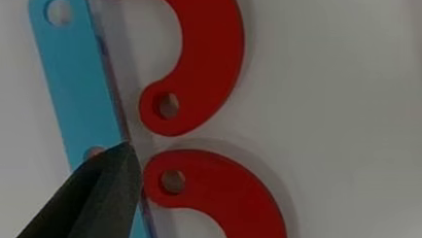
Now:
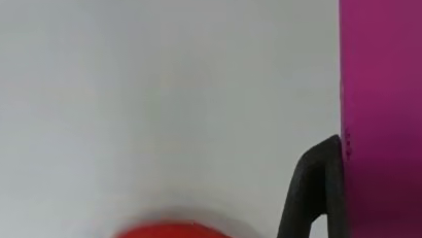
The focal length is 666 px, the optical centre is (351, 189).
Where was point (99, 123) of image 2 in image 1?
out of view
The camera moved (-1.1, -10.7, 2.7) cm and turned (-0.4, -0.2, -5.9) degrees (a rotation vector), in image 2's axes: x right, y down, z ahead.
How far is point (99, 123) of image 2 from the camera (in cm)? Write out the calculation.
In image 1: out of view, so can't triangulate
Estimated depth ≈ 19.9 cm
